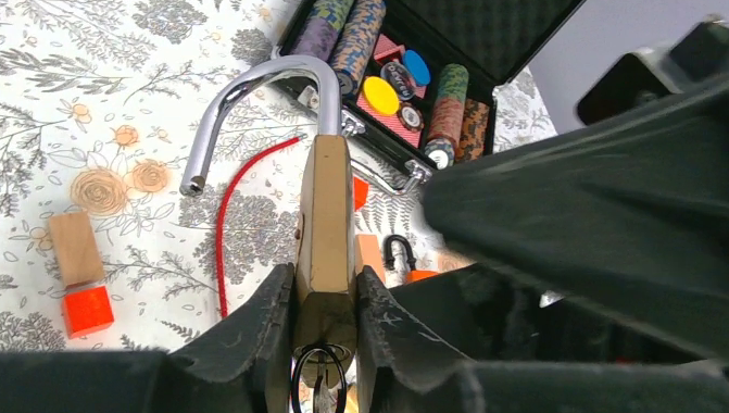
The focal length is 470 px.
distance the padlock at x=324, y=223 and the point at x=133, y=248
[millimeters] My estimate is 281 mm.
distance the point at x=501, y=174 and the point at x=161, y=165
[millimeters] My estimate is 345 mm.
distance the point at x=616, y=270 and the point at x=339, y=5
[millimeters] My estimate is 507 mm.
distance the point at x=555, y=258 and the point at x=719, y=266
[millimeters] My estimate is 34 mm.
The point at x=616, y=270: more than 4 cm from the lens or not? yes
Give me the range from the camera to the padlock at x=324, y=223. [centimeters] It's about 11.1 cm away.
